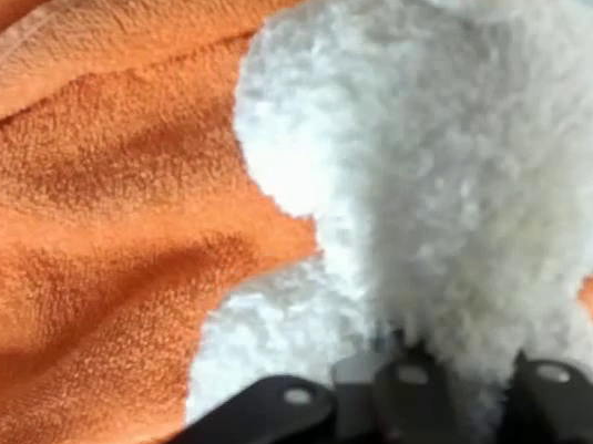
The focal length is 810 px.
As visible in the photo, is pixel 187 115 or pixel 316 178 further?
pixel 187 115

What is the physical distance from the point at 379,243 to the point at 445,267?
0.51 inches

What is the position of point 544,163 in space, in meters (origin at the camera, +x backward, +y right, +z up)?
(-0.146, 0.044, 0.010)

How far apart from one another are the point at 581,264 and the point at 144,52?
0.17 meters

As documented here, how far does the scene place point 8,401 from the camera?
26.5cm

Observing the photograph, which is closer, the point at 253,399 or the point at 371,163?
the point at 253,399

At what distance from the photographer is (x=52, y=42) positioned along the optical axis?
259mm

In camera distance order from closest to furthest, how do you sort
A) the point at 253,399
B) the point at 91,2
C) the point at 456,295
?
the point at 253,399 < the point at 456,295 < the point at 91,2

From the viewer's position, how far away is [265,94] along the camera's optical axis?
0.550 feet

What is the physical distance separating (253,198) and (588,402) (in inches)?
6.29

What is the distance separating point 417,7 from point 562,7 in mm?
27

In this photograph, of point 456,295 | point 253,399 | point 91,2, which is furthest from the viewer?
point 91,2

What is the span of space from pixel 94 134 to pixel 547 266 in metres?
0.17

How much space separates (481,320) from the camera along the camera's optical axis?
0.464 feet

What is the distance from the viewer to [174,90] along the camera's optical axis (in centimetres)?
27.2

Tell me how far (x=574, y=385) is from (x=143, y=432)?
0.561 feet

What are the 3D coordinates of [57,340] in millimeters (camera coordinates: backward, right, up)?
(-276, -82, -41)

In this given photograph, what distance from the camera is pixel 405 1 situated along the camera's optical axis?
0.16m

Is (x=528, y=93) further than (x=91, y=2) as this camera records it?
No

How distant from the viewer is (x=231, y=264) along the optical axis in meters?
0.27

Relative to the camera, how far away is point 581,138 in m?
0.15

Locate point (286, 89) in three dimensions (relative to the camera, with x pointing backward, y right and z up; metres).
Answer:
(-0.163, -0.002, 0.027)

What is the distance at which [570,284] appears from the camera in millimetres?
149
